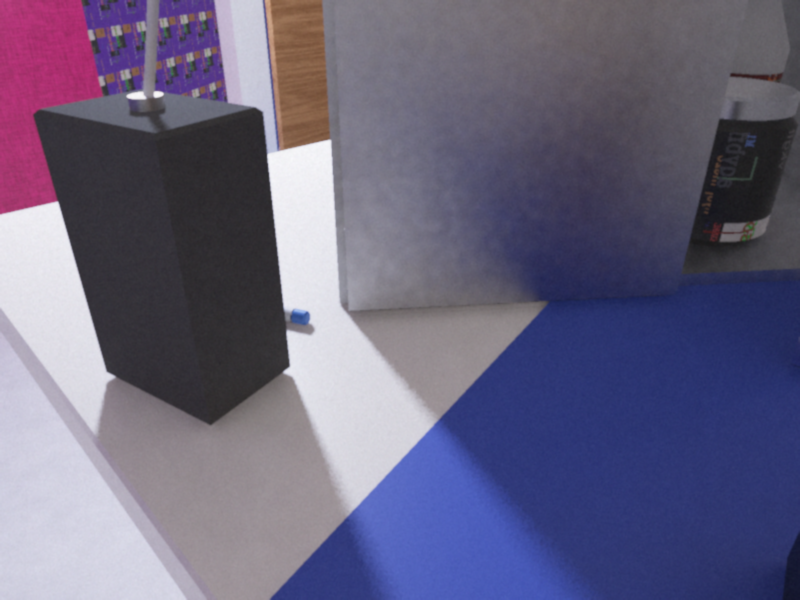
**Question:** What depth does the camera see the spot at pixel column 74, row 285 at in inches? Leave out the unit.
**Answer:** 15.6

**Question:** camera to the spot at pixel column 794, row 171 distance pls
Answer in inches. Leave out the unit.
**Answer:** 21.4

**Question:** Let me know the depth of the spot at pixel column 13, row 241. Answer in inches. Leave out the unit.
**Answer:** 18.0

**Question:** Which is nearer in depth, the spot at pixel column 34, row 452 or the spot at pixel column 644, row 167?
**Answer:** spot at pixel column 644, row 167

**Question:** Say how far the spot at pixel column 13, row 241 is from the spot at pixel column 577, row 226. Answer in inches. Leave out the unit.
**Answer:** 15.7

**Question:** At what distance from the camera does the spot at pixel column 577, row 226 appear in inches? Leave out the unit.
**Answer:** 13.7

